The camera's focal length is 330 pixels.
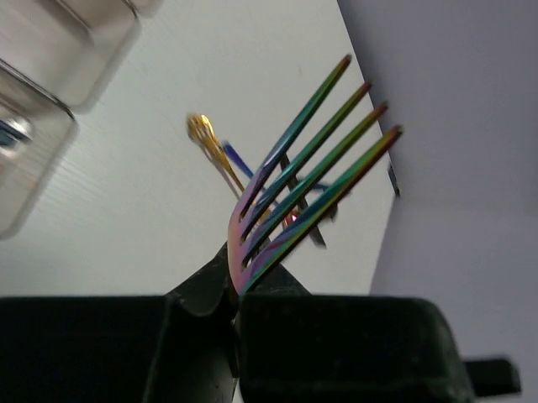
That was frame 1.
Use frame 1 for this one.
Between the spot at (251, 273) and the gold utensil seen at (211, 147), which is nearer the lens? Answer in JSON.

{"result": "spot at (251, 273)"}

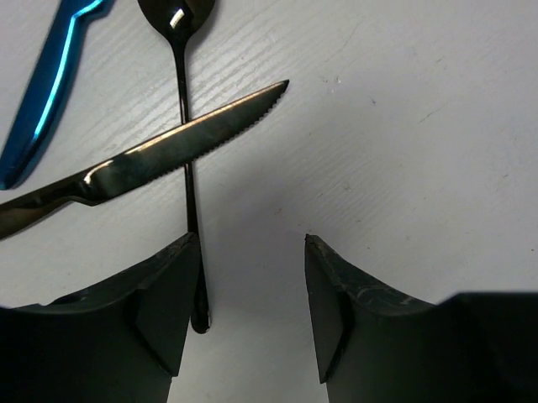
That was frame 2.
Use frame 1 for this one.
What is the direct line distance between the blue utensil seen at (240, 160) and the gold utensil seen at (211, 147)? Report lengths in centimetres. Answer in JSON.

{"result_cm": 5}

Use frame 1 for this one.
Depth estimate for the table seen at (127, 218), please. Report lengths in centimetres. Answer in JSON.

{"result_cm": 29}

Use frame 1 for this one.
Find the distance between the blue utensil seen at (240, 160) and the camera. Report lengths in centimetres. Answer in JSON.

{"result_cm": 39}

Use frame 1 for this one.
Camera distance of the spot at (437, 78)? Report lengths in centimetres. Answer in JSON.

{"result_cm": 60}

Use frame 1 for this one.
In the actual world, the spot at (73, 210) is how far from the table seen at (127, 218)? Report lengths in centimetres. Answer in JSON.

{"result_cm": 5}

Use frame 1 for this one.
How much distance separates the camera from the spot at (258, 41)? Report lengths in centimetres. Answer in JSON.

{"result_cm": 39}

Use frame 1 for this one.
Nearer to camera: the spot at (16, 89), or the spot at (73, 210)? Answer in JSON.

{"result": "spot at (16, 89)"}

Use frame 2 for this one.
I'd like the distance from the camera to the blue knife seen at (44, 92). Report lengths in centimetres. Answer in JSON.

{"result_cm": 16}

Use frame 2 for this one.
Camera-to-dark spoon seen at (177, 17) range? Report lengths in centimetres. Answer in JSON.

{"result_cm": 15}

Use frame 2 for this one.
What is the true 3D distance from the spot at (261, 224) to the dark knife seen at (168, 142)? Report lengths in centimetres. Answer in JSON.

{"result_cm": 7}

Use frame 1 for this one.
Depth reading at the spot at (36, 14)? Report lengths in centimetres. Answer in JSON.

{"result_cm": 21}

